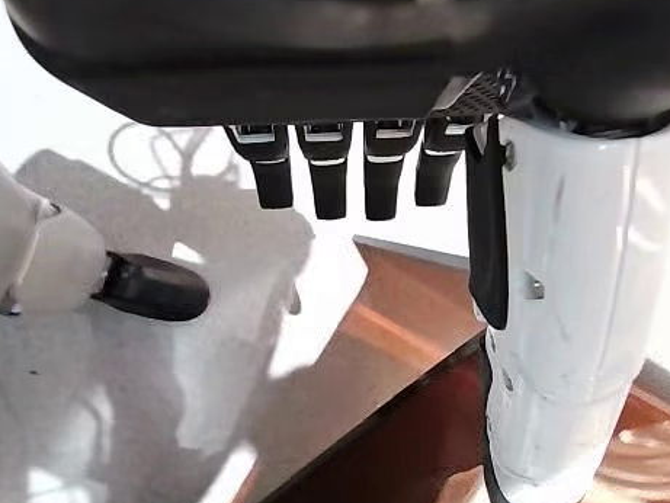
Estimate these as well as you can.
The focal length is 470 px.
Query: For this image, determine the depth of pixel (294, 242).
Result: ~562 millimeters
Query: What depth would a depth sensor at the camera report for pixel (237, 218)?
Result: ~544 millimeters
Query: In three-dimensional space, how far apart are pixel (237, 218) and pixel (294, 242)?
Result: ~71 millimeters
